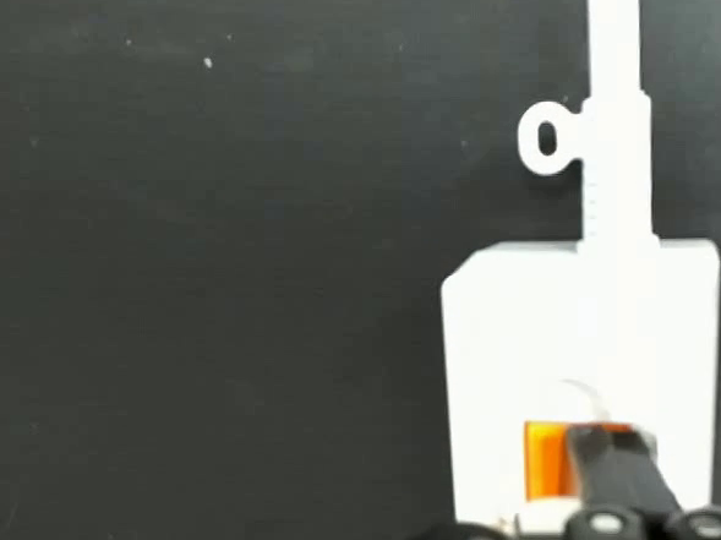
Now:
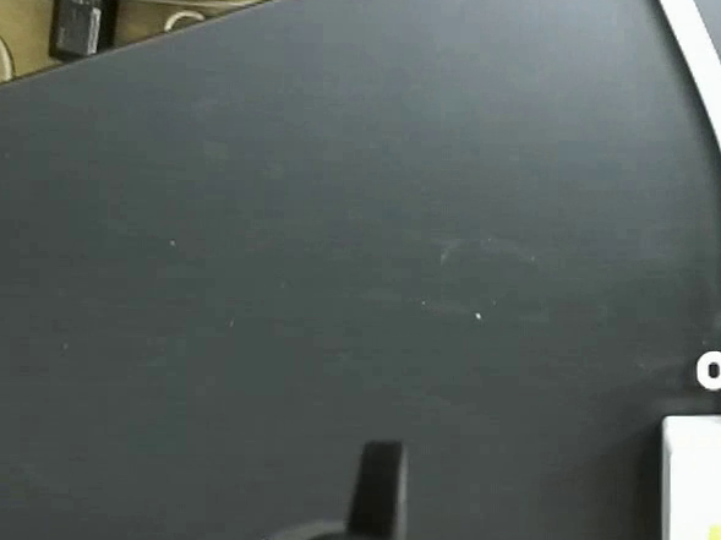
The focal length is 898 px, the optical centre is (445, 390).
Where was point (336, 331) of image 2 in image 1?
[18, 95]
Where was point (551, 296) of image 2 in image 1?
[314, 22]
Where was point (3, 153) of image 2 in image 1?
out of view
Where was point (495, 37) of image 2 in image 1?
out of view
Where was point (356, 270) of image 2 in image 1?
out of view
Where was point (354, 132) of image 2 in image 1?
out of view
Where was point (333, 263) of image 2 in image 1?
out of view
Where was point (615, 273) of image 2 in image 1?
out of view
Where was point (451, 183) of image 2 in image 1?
out of view
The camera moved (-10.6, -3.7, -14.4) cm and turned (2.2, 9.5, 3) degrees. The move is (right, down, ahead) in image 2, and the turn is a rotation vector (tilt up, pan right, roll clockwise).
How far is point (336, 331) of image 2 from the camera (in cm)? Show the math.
Same point in image 1: (18, 95)
Lens distortion: small
With the camera's turn undone = (18, 95) rotated by (-2.2, -9.5, -3) degrees = (-191, 134)
Shift in x = -191 - 336 = -527 px
Pixels from centre = -191 - 445 = -636 px
Depth = (focal length × move right - pixels from centre × move ahead) / shift = (898 × (-10.6) - (-636) × (-14.4)) / (-527) = (-9518.8 - 9158.4) / (-527) = -18677.2 / (-527) = 35.4 cm
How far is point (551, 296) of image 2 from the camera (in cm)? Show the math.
Same point in image 1: (314, 22)
Lens distortion: small
With the camera's turn undone = (314, 22) rotated by (-2.2, -9.5, -3) degrees = (141, 59)
Shift in x = 141 - 551 = -410 px
Pixels from centre = 141 - 445 = -304 px
Depth = (focal length × move right - pixels from centre × move ahead) / shift = (898 × (-10.6) - (-304) × (-14.4)) / (-410) = (-9518.8 - 4377.6) / (-410) = -13896.4 / (-410) = 33.9 cm
